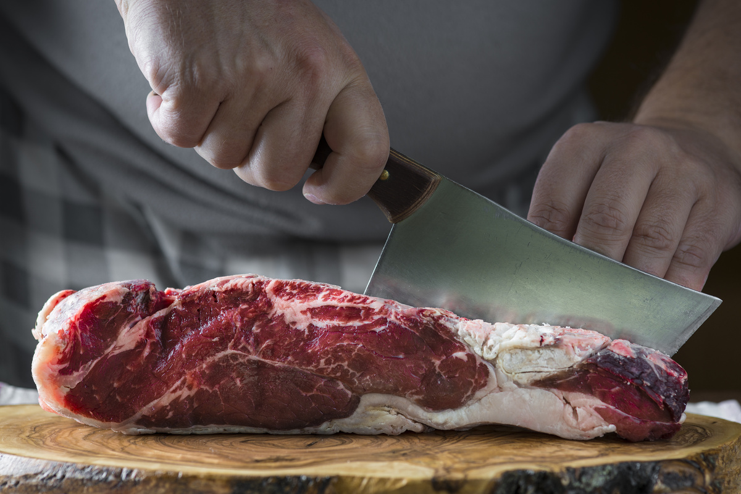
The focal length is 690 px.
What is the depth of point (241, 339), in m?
0.28
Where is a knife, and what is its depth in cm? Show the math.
Pixel: (514, 264)
Edges: (312, 167), (694, 330)
Span in the image = sqrt((694 - 312)**2 + (330 - 167)**2) = 415 px
Actual span ~ 17.8 cm
Depth = focal length * actual span / span in the image = 690 * 17.8 / 415 = 29.6 cm
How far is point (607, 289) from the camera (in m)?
0.29
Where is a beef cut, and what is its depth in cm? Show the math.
Pixel: (334, 364)
Edges: (37, 346), (686, 386)
Span in the image = sqrt((686 - 37)**2 + (386 - 346)**2) = 650 px
Actual span ~ 25.6 cm
Depth = focal length * actual span / span in the image = 690 * 25.6 / 650 = 27.2 cm
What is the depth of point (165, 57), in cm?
24.9
